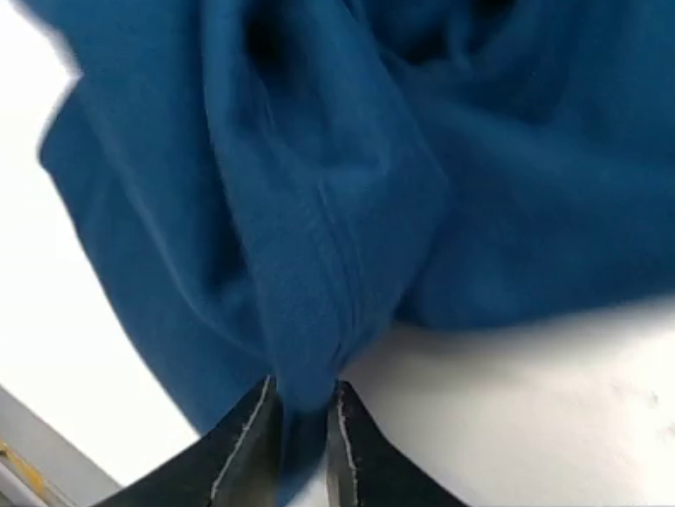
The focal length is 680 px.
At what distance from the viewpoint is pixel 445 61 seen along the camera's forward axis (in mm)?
179

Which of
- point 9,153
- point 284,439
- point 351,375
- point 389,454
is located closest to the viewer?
point 389,454

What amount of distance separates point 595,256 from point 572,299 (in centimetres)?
1.2

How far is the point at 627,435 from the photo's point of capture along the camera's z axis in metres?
0.168

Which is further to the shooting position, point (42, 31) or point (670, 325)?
point (42, 31)

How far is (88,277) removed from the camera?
28.2 centimetres

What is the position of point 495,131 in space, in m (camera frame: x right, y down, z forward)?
(0.039, -0.030, 0.170)

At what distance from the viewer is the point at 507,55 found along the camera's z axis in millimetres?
174

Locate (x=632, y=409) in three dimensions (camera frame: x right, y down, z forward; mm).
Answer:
(76, 40, 169)

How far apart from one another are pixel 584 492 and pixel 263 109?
0.124 m

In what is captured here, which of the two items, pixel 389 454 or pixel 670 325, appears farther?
pixel 670 325

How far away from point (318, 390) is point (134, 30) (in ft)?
0.297

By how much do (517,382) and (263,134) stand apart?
97 mm

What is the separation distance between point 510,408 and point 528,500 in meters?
0.025

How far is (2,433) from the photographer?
0.938ft

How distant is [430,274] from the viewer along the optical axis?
175 mm

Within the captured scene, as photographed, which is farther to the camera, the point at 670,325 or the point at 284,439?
the point at 670,325

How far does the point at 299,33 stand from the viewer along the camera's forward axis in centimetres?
16.3

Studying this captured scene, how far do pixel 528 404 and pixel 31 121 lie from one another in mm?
274

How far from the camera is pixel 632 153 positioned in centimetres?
16.3

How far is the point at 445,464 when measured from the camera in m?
0.187

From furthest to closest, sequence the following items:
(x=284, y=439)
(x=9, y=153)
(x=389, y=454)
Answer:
(x=9, y=153) > (x=284, y=439) > (x=389, y=454)

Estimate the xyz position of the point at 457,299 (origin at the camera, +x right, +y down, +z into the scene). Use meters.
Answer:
(0.031, 0.012, 0.175)
